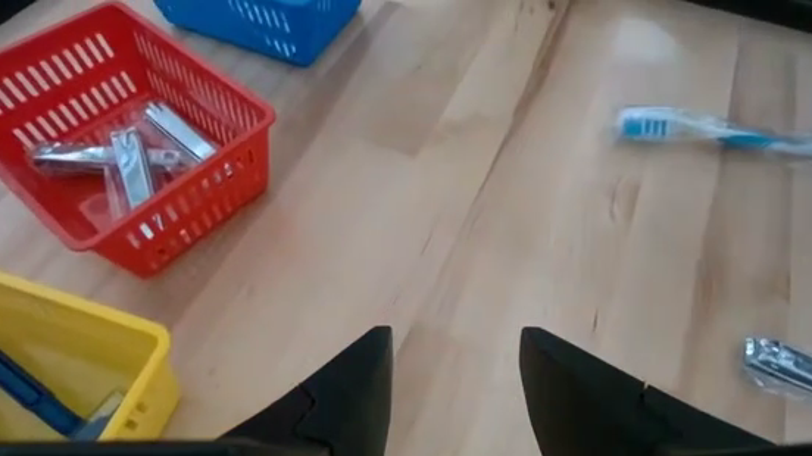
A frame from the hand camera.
Input: How much reach is still needed along the approach axis to get level with the toothbrush?
(a) 23cm (b) 6cm (c) 11cm (d) 47cm
Output: a
Input: I need to point straight at the red basket at x=56, y=90. How much left/right, how much up/down?
(a) 23cm to the left, 6cm up (b) 23cm to the right, 6cm down (c) 23cm to the right, 6cm up (d) 23cm to the left, 6cm down
Output: a
Input: How big is the gap between the gripper tips and the blue basket at x=286, y=28?
(a) 29cm (b) 45cm (c) 105cm (d) 68cm
Output: a
Input: In image space from the wrist cam, does the gripper go up or down toward the toothbrush?
(a) up (b) down
Output: a
